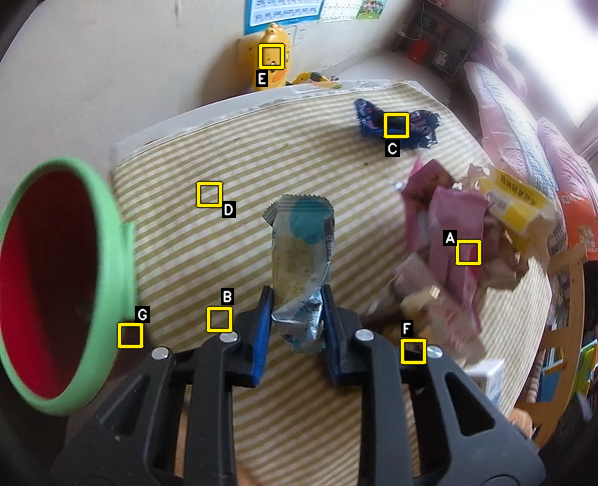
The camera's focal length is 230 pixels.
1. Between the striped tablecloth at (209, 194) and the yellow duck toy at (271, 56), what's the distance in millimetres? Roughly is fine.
511 mm
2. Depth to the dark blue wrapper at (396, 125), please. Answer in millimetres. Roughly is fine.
220 mm
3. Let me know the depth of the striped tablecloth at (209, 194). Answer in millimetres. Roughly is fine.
176 mm
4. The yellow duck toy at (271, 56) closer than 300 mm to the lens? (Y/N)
N
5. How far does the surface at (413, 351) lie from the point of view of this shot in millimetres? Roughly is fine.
69 mm
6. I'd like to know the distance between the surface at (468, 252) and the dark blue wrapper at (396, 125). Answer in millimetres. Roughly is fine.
166 mm
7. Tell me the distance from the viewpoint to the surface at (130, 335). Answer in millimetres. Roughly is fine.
127 mm
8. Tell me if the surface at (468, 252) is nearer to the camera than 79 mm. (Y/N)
N
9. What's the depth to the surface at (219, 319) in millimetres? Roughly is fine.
143 mm
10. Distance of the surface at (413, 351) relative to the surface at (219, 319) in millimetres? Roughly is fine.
122 mm
